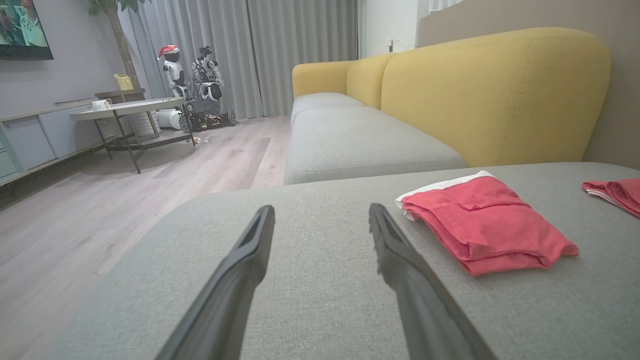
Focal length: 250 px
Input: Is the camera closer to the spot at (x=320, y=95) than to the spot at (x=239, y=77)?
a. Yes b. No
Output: a. Yes
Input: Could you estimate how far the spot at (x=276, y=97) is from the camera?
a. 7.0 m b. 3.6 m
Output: b. 3.6 m
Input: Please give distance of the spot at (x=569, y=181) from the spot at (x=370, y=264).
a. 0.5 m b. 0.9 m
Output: a. 0.5 m
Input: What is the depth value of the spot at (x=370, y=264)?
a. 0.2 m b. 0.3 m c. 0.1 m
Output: b. 0.3 m
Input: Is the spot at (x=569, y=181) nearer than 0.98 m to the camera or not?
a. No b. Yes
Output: b. Yes
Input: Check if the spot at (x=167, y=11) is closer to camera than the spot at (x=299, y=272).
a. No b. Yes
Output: a. No
